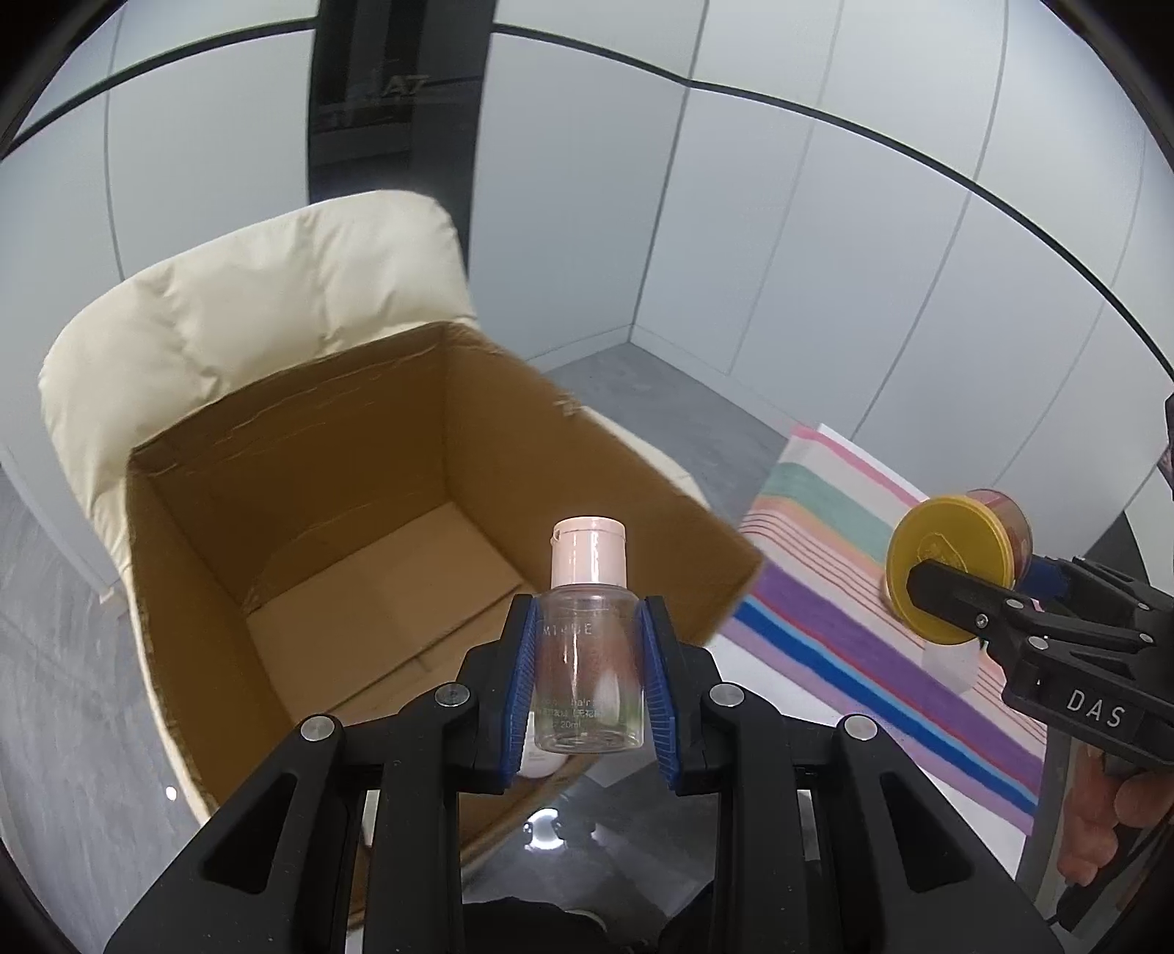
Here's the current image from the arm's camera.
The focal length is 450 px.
The side of the image the cardboard box at <344, 525> must move toward to reach the small vial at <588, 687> is the right.
For the small vial versus the striped cloth at <825, 514> in the camera frame, the vertical direction is down.
For the striped cloth at <825, 514> to get to the pink cap at <588, 551>, it must be dragged across the image to the left.
